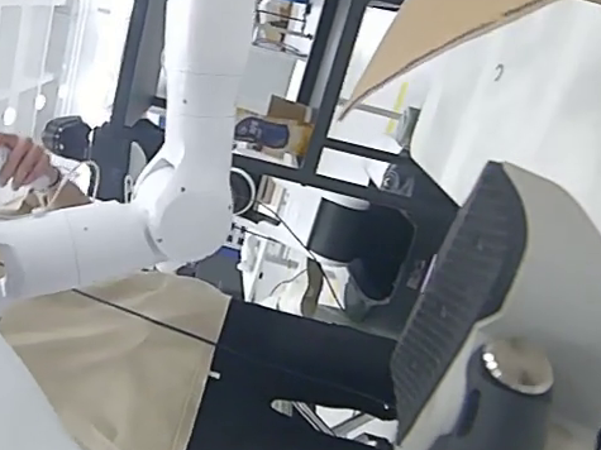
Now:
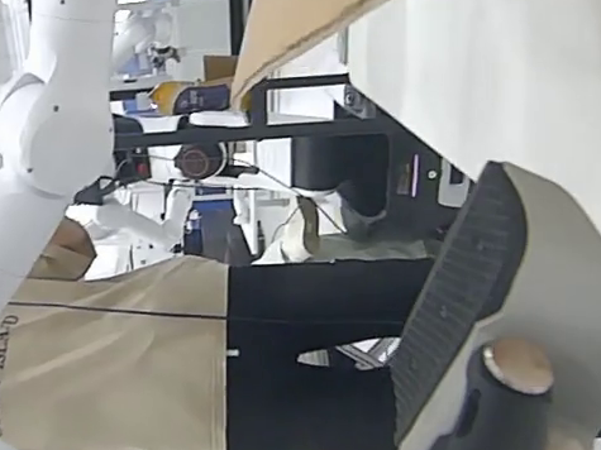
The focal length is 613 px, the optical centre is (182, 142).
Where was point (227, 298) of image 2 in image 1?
[221, 326]
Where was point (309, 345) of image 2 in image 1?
[284, 394]
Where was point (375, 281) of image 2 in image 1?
[362, 353]
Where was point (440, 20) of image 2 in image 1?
[517, 112]
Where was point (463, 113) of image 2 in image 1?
hidden
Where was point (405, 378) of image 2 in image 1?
on the gripper
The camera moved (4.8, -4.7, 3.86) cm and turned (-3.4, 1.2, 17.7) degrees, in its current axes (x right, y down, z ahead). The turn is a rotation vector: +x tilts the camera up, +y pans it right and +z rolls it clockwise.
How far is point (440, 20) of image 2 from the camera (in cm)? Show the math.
Match in image 1: (517, 112)
Lens distortion: too large to triangulate
Depth ~ 51.5 cm
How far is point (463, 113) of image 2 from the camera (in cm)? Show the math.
Match in image 1: hidden, so can't triangulate
Depth ~ 48.7 cm
